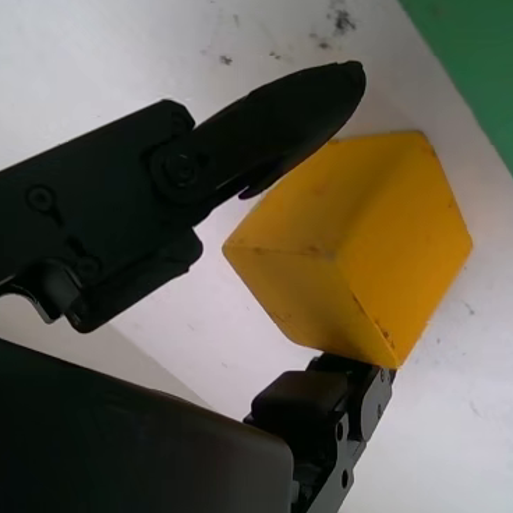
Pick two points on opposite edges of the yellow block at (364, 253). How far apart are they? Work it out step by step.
Physical size ≈ 7.0 cm
Endpoints: (276, 323), (450, 187)
Size in the image = sqrt((450 - 276)^2 + (323 - 187)^2) = 221 px
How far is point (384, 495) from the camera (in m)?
0.508
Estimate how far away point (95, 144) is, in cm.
8.3
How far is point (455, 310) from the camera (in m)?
0.212
